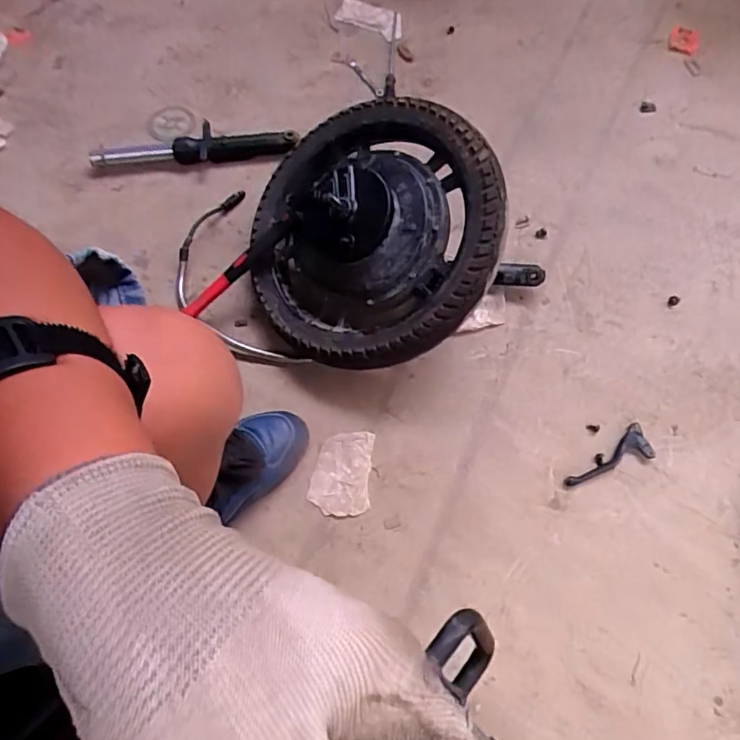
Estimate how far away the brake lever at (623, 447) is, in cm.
76.6
